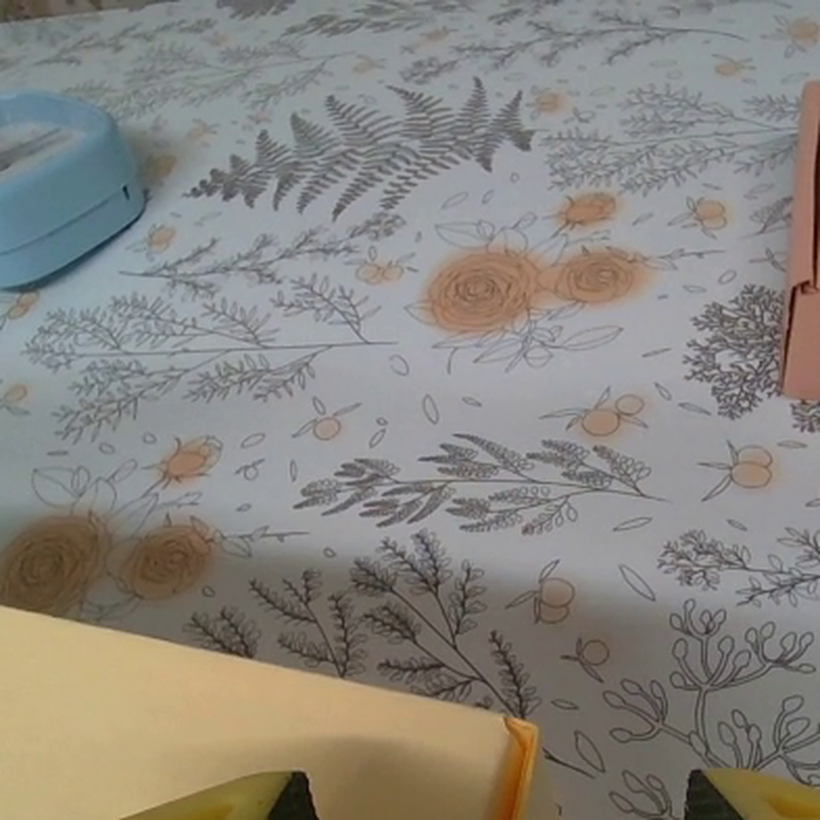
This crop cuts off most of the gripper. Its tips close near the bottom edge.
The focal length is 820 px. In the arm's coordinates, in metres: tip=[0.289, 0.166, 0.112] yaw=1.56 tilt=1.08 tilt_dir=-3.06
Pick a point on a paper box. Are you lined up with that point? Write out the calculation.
Paper box: at (132, 731)
Spot straight below the gripper: (500, 810)
Gap right in the picture ≈ -0.049 m
Gap up in the picture ≈ 0.012 m
Picture right, in the arm's axes = (cos(yaw), sin(yaw)) = (cos(1.56), sin(1.56)) = (0.011, 1.000)
Picture up, in the arm's axes = (-sin(yaw), cos(yaw)) = (-1.000, 0.011)
Move = gap right · picture right + gap up · picture up = -0.049 · (0.011, 1.000) + 0.012 · (-1.000, 0.011) = (-0.013, -0.049) m
New position = tip + move = (0.289, 0.166) + (-0.013, -0.049) = (0.276, 0.117) m
Length of the move = √((-0.013)² + (-0.049)²) = 0.051 m
Lined up (within 0.02 m)? 0.051 ≥ 0.02, so no
